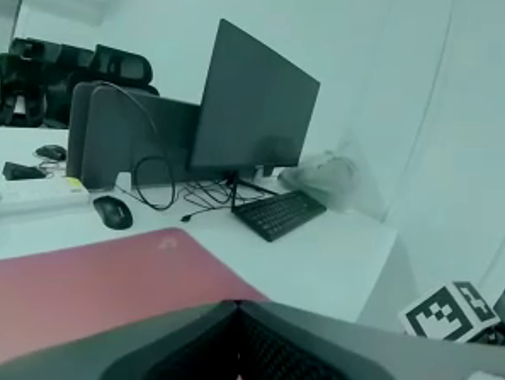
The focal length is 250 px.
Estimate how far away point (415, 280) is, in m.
0.94
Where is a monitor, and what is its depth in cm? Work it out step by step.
Pixel: (257, 97)
Endpoints: (243, 169), (270, 50)
Span in pixels = √((270 - 243)² + (169 - 50)²) = 122 px
Real span ≈ 35.5 cm
Depth = focal length × real span / span in pixels = 250 × 35.5 / 122 = 72.7 cm
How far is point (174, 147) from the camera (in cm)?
68.2
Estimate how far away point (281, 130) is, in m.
0.86
